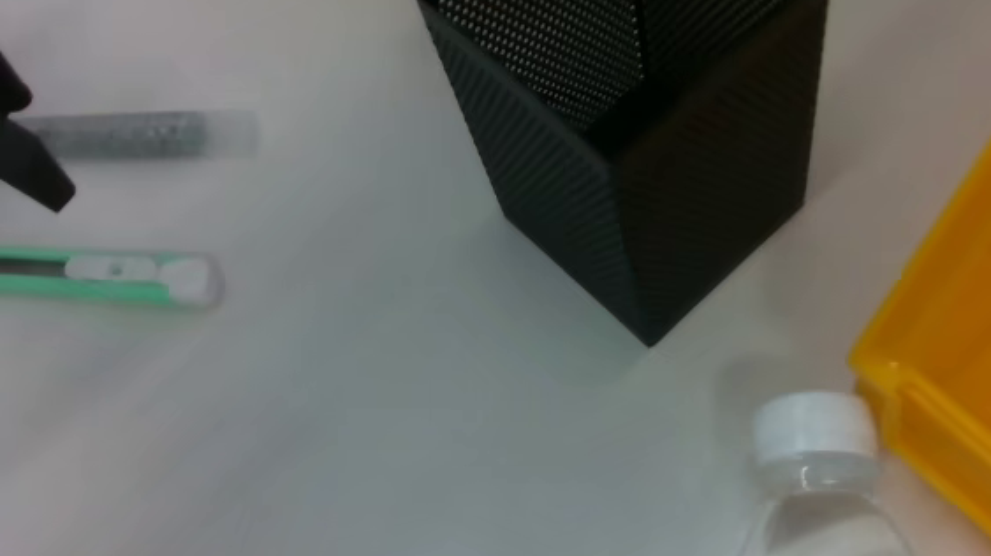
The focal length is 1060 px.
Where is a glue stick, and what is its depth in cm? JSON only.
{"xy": [141, 131], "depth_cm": 37.9}
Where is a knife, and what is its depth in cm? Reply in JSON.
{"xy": [104, 273], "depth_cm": 35.9}
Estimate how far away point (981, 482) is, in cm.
25.9
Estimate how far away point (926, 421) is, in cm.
25.6
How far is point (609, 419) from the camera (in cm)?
32.3
